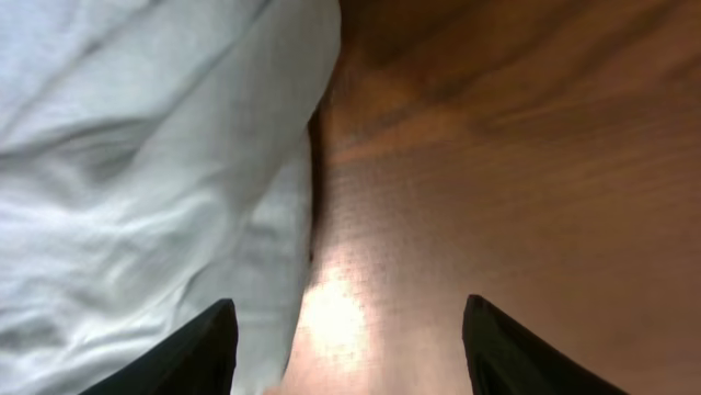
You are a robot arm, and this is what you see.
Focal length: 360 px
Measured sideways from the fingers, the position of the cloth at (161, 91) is 0.085 m left.
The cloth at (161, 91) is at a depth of 0.160 m.
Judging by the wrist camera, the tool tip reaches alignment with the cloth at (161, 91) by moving up.
